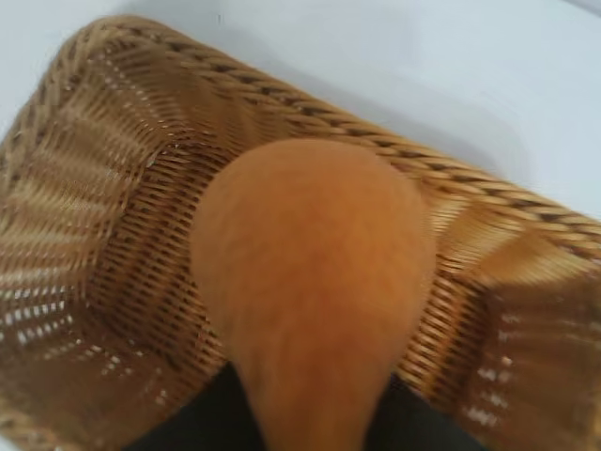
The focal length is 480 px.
How far back from the lens is the spot at column 292, row 23 (cm)? No need to be exact. Tell me briefly.
About 20cm.
How much distance separates the camera from the spot at column 232, row 41 (cm)? No need to be exact. Tell me briefly.
That's 20cm.
Compute the depth of the spot at column 424, row 116 in camera coordinates. (Unit: cm) No need to be exact. Tell me briefly.
Approximately 19cm.
Work out which of the spot at column 192, row 414 and the spot at column 222, row 17 is closer to the camera. Tell me briefly.
I'd say the spot at column 192, row 414.
How far into the scene is the spot at column 188, row 28, counting from the camera (cm)? No need to be exact. Tell me briefly.
21cm.
the depth at the spot at column 327, row 89 (cm)? No need to be exact. Tell me briefly.
20cm from the camera.
